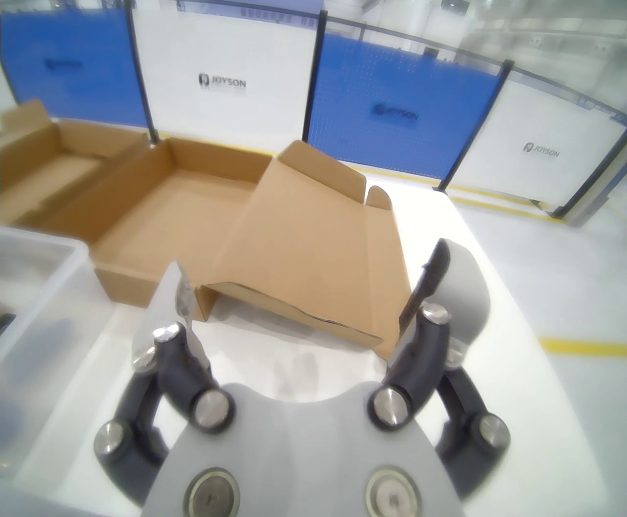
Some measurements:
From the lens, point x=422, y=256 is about 41.9 cm away.
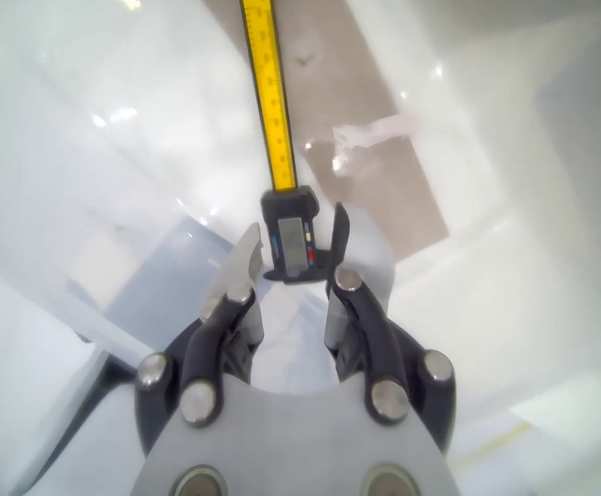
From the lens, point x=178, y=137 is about 14.6 cm away.
